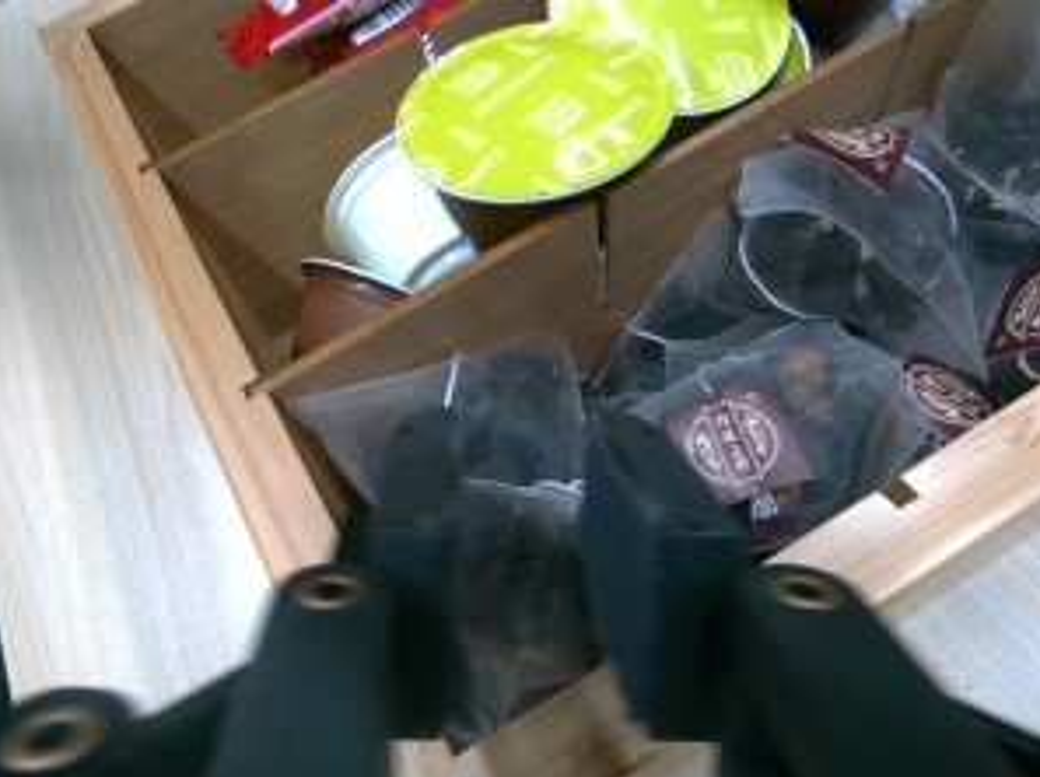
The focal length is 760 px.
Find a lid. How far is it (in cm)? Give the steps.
Location: (534, 113)
Opposite edges: (400, 113), (670, 113)
Size in pixels = 670 − 400 = 270 px
Actual size ≈ 5.1 cm
Distance from the camera = focal length × actual size ÷ size in pixels = 760 × 5.1 ÷ 270 = 14.4 cm
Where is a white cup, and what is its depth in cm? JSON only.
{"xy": [390, 229], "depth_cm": 17.5}
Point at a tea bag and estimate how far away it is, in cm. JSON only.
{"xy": [845, 201], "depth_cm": 12.9}
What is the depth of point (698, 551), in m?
0.074
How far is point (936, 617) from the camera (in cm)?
16.1
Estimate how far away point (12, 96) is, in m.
0.327
